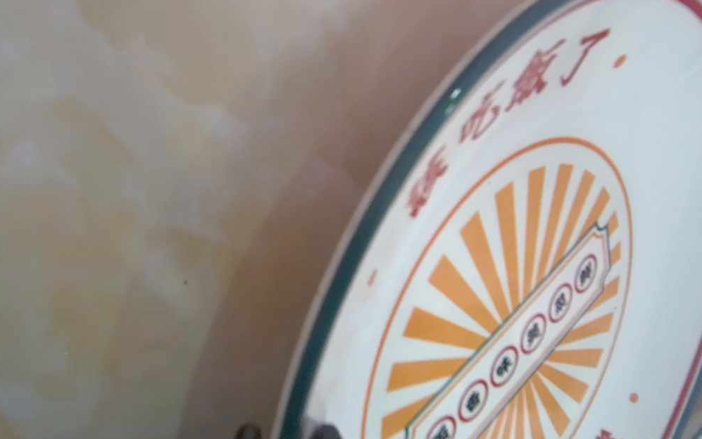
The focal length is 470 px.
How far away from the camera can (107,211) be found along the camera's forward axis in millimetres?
72

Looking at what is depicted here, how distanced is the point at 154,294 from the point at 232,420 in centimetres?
3.5

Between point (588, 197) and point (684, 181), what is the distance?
0.046m

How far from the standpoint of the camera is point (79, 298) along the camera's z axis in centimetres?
7.3

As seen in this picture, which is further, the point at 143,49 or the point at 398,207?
the point at 398,207

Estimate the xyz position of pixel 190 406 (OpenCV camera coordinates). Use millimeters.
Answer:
(-33, 35, 93)

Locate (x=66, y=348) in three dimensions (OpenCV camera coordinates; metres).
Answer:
(-0.048, 0.020, 0.074)

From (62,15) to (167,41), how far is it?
15 millimetres

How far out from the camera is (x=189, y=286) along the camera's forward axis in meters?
0.085

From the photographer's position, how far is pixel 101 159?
0.226 feet

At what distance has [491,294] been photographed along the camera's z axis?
136 millimetres

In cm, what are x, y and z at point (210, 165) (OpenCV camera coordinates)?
(-2.5, -0.9, 8.0)

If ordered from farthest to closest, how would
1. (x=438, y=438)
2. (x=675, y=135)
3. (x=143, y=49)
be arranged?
(x=675, y=135) > (x=438, y=438) > (x=143, y=49)

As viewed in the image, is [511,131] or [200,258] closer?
[200,258]

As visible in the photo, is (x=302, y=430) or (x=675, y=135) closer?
(x=302, y=430)

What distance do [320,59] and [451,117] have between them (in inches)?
1.03

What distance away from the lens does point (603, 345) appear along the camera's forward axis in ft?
0.594

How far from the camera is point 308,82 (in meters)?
0.088

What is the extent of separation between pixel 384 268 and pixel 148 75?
6.1cm

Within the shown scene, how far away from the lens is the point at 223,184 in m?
0.083

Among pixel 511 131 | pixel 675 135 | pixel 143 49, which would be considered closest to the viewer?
pixel 143 49

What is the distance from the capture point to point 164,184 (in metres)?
0.076

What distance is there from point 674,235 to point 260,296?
15.8cm
